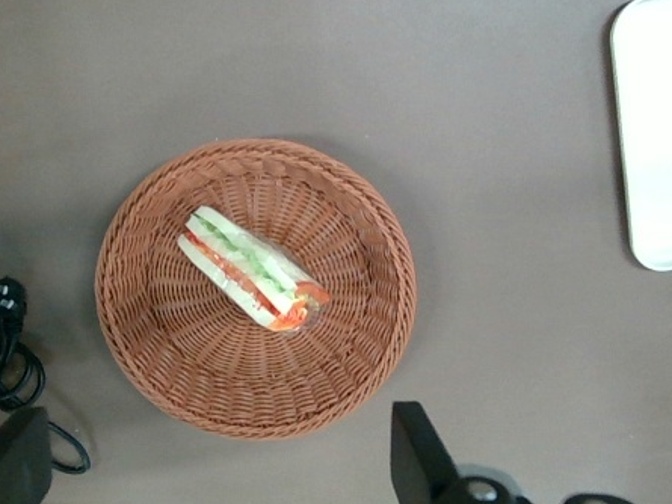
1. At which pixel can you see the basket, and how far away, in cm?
x=159, y=361, 57cm
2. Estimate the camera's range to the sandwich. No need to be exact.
Roughly 48cm
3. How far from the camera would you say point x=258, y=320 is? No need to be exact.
Roughly 46cm
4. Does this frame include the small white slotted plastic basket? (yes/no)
No
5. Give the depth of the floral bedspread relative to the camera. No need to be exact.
Not in this picture
